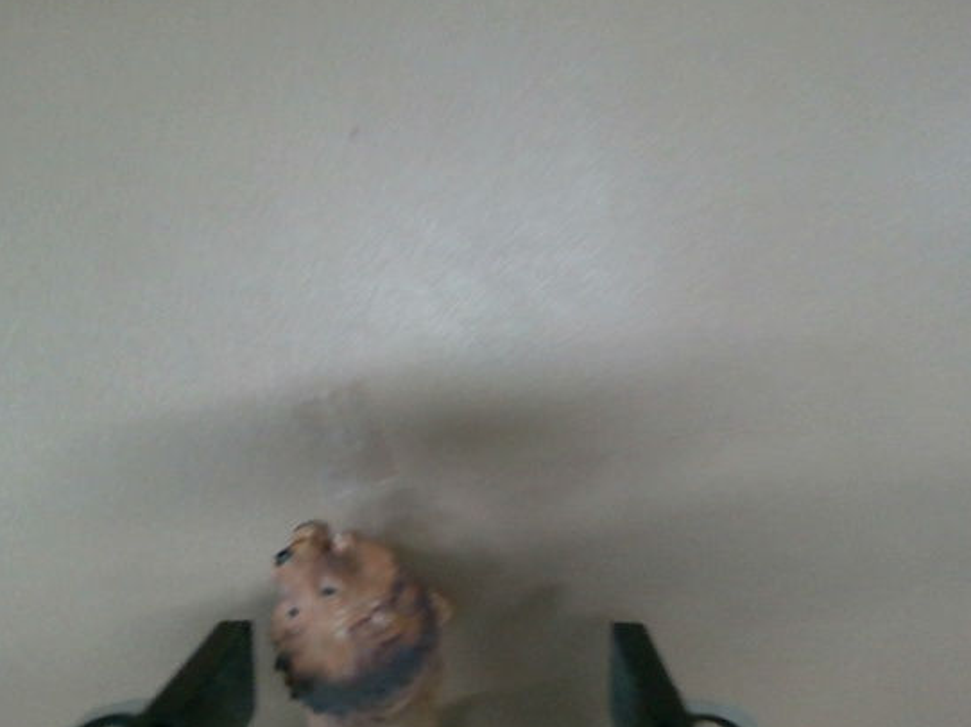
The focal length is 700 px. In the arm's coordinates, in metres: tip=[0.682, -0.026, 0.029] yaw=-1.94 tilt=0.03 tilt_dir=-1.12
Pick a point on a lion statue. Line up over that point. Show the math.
Lion statue: pixel (357, 654)
Spot straight below the gripper: (433, 646)
Error right in the image ≈ -0.013 m
Error up in the image ≈ 0.011 m
Image right, in the arm's axes = (cos(yaw), sin(yaw)) = (cos(-1.94), sin(-1.94)) = (-0.361, -0.933)
Image up, in the arm's axes = (-sin(yaw), cos(yaw)) = (0.933, -0.361)
Move = error right × image right + error up × image up = -0.013 × (-0.361, -0.933) + 0.011 × (0.933, -0.361) = (0.015, 0.008) m
Goal = tip + move = (0.682, -0.026) + (0.015, 0.008) = (0.697, -0.018) m
Distance to move = √(0.015² + 0.008²) = 0.017 m
Lined up before the move (within 0.02 m)? 0.017 < 0.02, so yes
